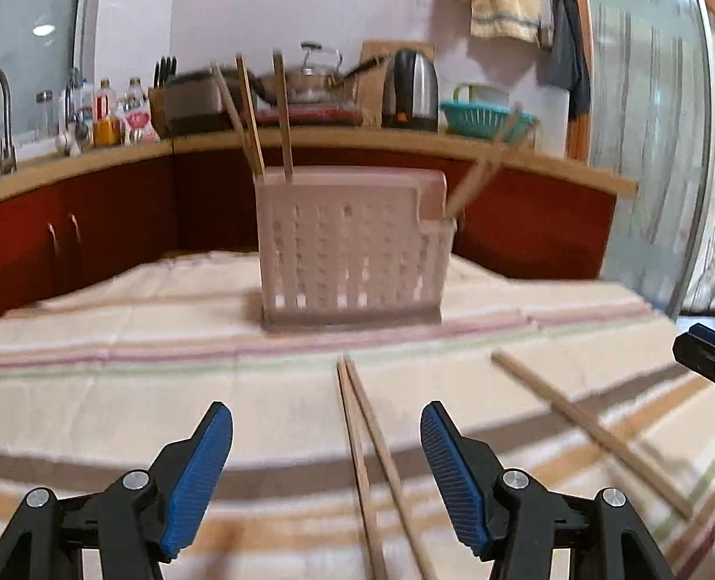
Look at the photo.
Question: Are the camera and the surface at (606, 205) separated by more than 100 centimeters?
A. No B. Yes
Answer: A

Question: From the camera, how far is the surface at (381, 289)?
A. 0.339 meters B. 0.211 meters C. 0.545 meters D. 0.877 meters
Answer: A

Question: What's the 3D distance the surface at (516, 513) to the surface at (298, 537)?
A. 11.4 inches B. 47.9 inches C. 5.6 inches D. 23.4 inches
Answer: C

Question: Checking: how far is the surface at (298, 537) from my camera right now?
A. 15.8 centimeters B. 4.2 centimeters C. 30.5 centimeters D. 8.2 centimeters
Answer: A

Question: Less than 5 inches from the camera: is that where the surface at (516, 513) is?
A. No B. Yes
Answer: B

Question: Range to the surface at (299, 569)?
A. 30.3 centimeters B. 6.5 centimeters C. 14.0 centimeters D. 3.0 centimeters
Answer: C

